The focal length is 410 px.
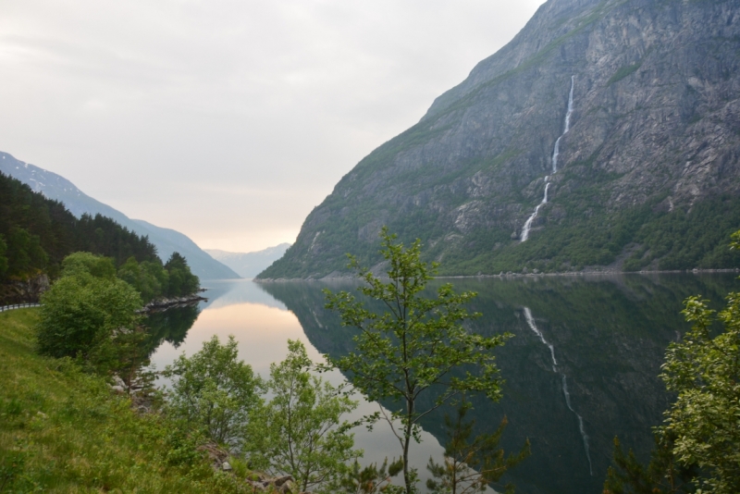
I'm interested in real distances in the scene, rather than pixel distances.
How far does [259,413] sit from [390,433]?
13.6m

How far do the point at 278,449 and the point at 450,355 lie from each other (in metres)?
10.9

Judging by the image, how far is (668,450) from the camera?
49.8 feet

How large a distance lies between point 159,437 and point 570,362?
143 ft

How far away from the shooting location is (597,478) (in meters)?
23.0

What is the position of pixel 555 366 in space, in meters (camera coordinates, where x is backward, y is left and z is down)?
(-45.25, -20.59, 13.30)

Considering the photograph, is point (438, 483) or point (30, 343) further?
point (30, 343)

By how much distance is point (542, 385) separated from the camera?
39.7 m

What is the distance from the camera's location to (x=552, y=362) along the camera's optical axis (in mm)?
47000

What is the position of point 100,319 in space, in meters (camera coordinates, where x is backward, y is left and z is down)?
(-32.28, 21.35, 5.75)

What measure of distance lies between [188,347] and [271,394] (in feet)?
101

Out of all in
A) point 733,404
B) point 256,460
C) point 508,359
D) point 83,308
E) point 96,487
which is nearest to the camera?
point 96,487

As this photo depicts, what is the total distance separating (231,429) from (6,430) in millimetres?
15356

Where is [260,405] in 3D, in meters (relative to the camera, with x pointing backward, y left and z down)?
(-21.59, 5.81, 8.40)

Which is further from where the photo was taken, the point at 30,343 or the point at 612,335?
the point at 612,335

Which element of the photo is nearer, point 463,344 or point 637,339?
point 463,344

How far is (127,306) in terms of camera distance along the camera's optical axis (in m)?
36.9

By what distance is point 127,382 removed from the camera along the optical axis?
121 ft

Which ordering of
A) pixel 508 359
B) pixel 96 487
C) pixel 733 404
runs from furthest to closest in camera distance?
1. pixel 508 359
2. pixel 733 404
3. pixel 96 487

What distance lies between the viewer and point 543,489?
22.6 m

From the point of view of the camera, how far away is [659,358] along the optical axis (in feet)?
142

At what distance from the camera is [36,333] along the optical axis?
106ft

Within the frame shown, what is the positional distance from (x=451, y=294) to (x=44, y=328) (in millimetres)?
31925
